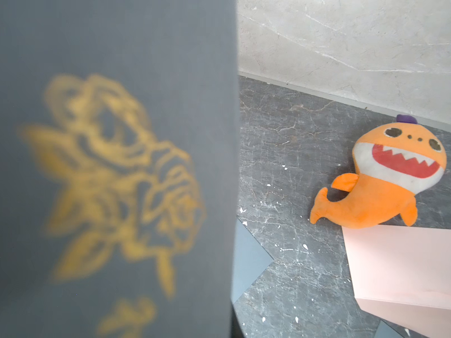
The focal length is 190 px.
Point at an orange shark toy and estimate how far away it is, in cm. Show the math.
Location: (399, 154)
Opposite edges: (351, 227), (426, 128)
Apparent size = sqrt((426 - 351)^2 + (227 - 128)^2) = 124 px
Real size ≈ 19.1 cm
Depth = focal length * real size / apparent size = 190 * 19.1 / 124 = 29.3 cm
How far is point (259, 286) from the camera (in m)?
0.318
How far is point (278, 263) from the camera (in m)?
0.328
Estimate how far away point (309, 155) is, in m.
0.407
